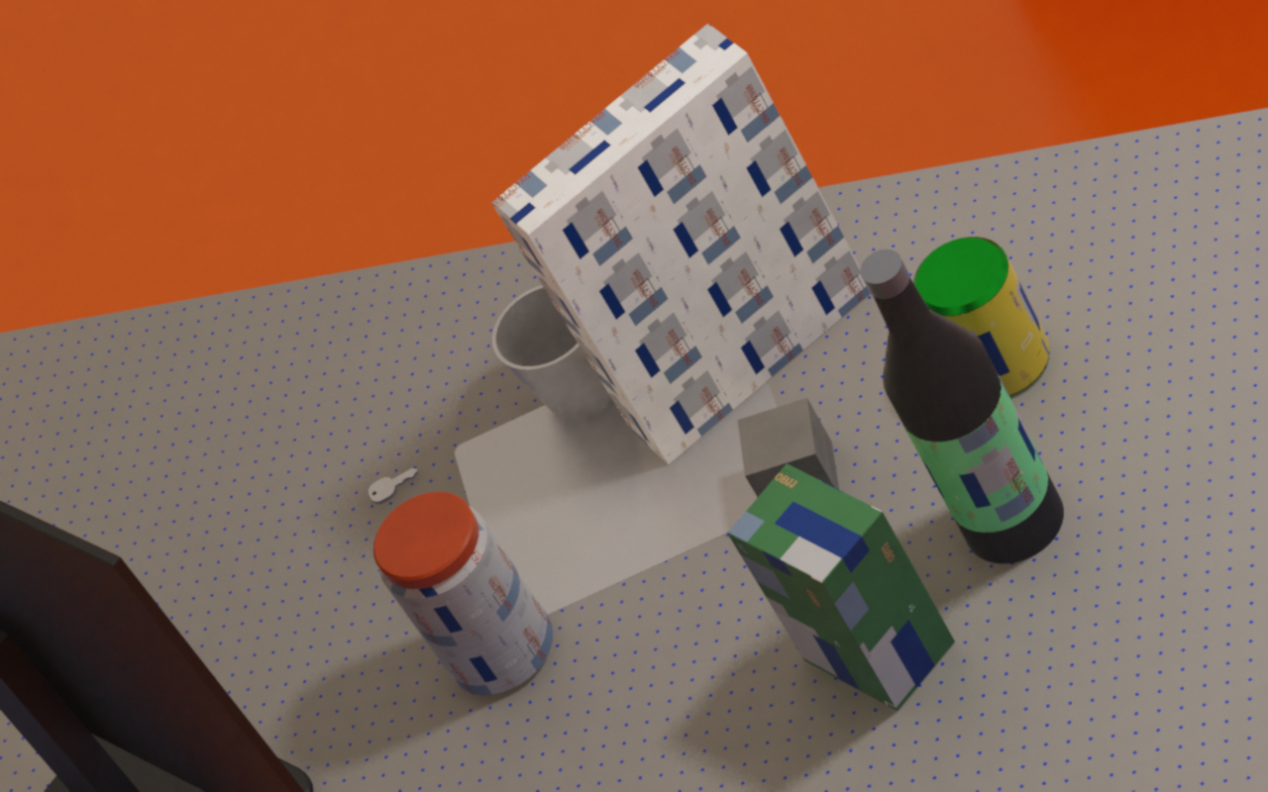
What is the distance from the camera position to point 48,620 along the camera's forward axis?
117.94 inches

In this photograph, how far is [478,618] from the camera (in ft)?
10.490

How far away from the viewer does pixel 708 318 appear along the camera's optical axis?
10.795ft

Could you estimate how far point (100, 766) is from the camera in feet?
10.524

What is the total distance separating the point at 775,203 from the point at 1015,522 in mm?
322

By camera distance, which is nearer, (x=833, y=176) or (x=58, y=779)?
(x=58, y=779)

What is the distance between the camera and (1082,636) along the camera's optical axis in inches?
121.97

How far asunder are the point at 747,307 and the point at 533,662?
31.6cm

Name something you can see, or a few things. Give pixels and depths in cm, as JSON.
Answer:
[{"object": "bottle", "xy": [962, 422], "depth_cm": 304.2}, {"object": "block", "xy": [786, 445], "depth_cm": 323.7}]

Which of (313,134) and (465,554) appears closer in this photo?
(465,554)

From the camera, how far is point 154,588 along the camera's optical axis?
3.471 m

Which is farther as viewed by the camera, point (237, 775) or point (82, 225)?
point (82, 225)

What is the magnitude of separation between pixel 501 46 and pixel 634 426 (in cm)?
178.2

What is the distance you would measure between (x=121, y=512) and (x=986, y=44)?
1555 mm

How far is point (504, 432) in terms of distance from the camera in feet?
11.261

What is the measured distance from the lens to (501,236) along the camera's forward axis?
16.007 feet

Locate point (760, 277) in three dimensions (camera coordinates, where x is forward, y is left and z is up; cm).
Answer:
(330.0, -9.6, 9.0)

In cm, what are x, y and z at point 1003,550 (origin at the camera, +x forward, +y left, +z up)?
(315.1, -26.7, -11.2)
